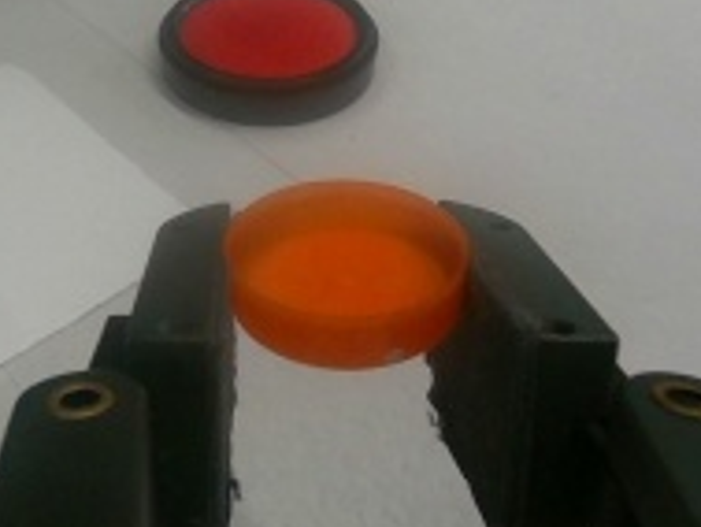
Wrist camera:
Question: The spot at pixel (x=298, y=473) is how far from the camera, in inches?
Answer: About 6.4 inches.

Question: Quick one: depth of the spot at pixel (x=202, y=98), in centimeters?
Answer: About 23.4 centimeters.

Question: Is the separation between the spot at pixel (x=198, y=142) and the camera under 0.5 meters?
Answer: Yes.

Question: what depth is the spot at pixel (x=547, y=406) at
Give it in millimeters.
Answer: About 70 millimeters.

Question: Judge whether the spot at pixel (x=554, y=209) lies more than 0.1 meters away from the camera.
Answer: Yes.

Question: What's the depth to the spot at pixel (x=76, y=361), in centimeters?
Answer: About 17.5 centimeters.

